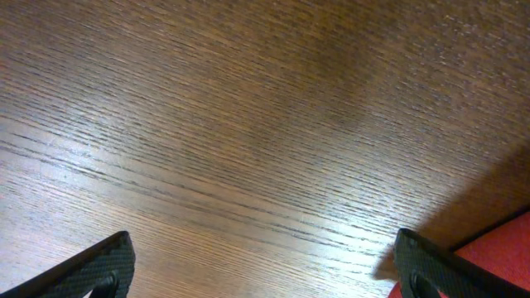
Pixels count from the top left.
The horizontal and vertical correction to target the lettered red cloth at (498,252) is 11 cm to the right and 2 cm down.
